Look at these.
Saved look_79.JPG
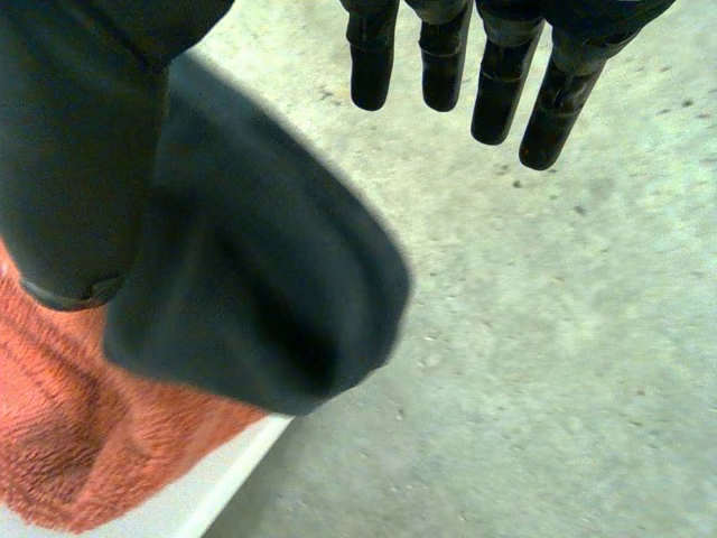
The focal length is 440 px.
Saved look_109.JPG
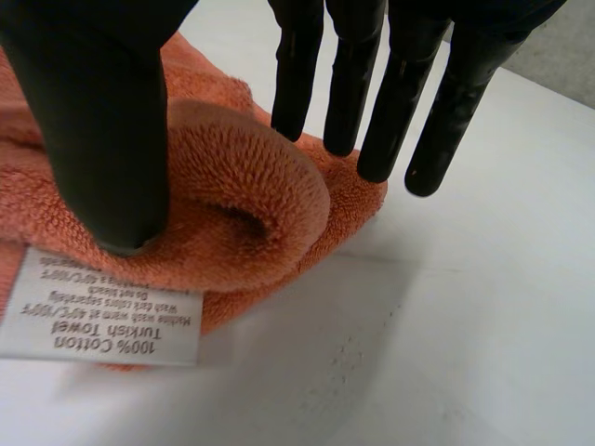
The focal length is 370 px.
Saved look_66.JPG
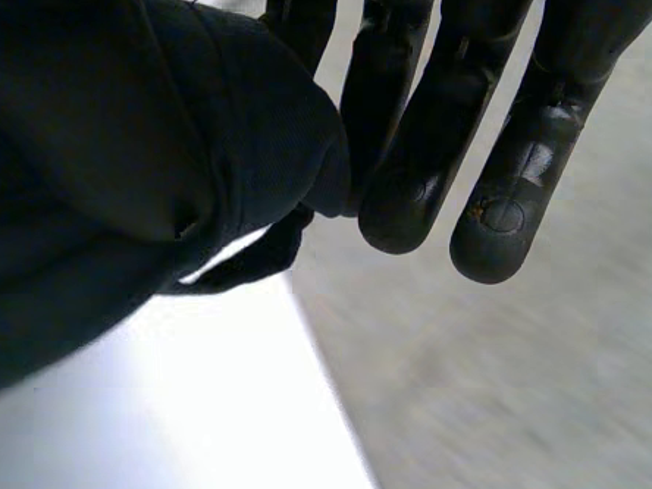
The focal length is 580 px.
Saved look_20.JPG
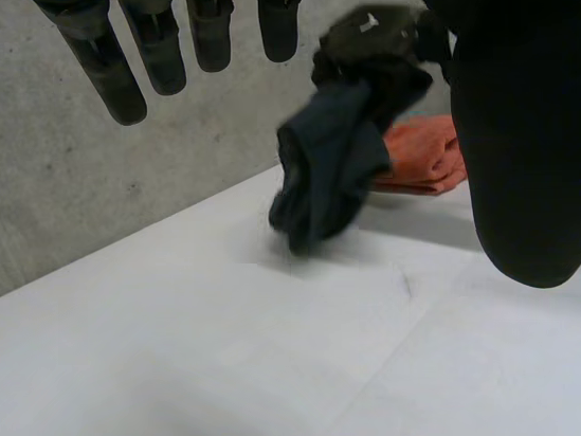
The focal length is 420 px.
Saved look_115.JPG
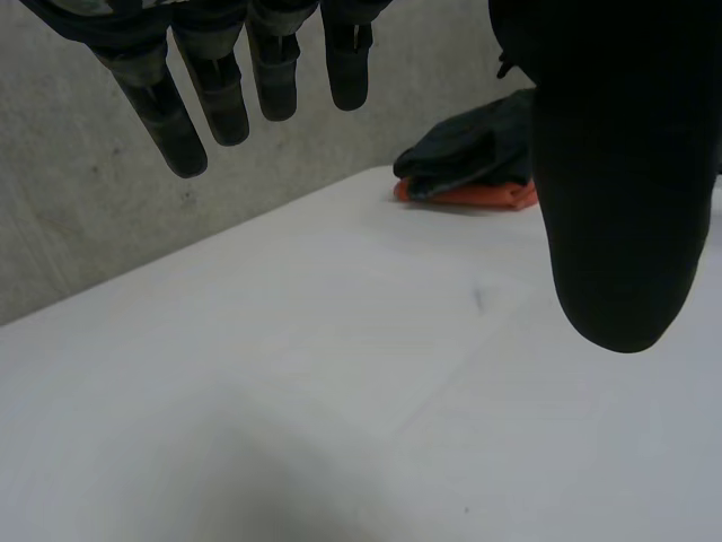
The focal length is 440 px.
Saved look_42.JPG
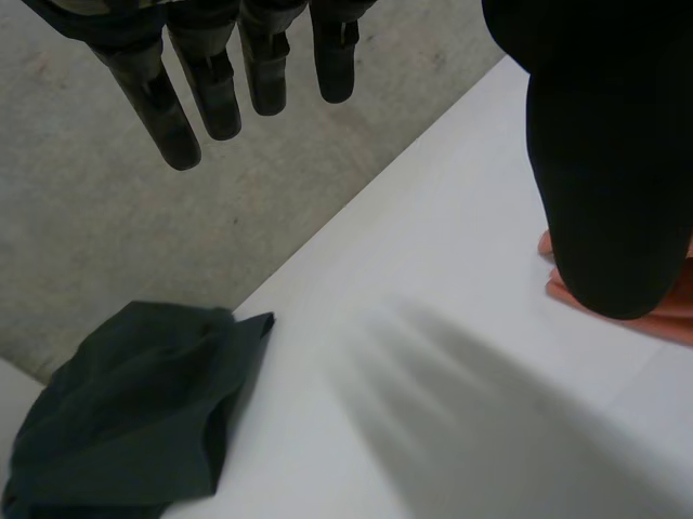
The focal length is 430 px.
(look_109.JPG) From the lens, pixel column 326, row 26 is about 454 mm away.
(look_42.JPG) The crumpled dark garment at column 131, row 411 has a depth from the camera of 379 mm.
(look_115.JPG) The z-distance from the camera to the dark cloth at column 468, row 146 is 596 mm.
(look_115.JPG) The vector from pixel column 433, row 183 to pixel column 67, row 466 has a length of 530 mm.
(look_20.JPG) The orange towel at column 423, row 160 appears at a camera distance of 593 mm.
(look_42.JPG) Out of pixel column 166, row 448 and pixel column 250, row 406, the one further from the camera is pixel column 250, row 406.
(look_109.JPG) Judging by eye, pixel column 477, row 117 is 369 mm from the camera.
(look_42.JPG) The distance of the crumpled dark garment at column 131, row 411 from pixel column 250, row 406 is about 106 mm.
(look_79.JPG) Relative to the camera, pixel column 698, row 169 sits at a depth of 453 mm.
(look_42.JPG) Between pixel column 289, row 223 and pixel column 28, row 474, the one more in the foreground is pixel column 28, row 474.
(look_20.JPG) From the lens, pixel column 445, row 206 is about 560 mm away.
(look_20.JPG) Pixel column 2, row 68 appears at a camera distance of 568 mm.
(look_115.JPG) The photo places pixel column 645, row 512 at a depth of 209 mm.
